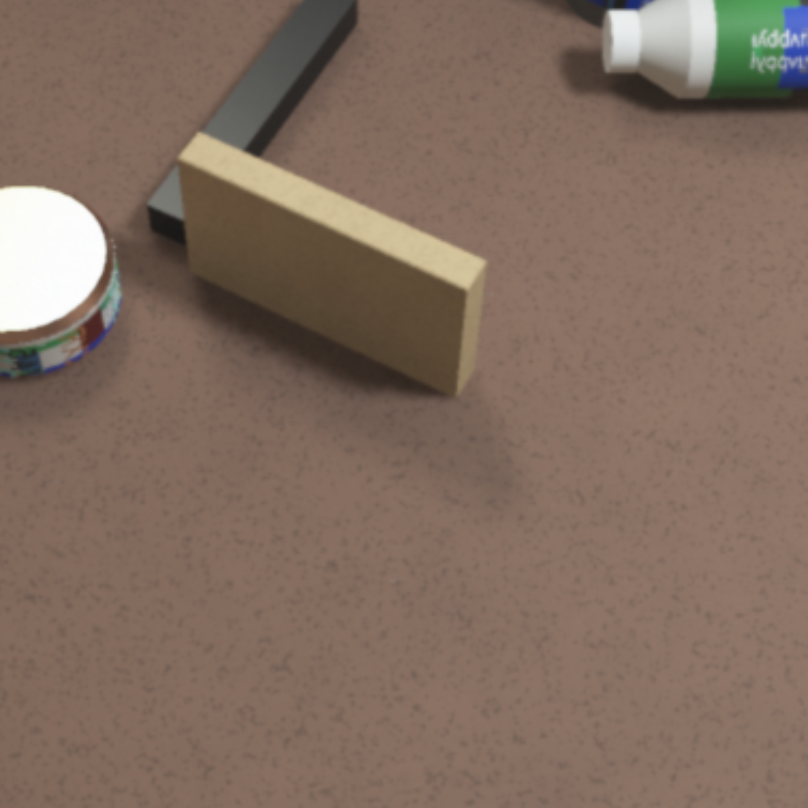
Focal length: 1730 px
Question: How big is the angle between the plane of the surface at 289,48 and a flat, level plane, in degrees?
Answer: 0 degrees.

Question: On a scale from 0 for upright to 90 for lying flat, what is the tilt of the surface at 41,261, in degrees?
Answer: 90 degrees.

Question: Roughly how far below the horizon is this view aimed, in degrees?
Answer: 58 degrees.

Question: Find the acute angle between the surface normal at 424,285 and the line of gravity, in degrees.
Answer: 90 degrees.

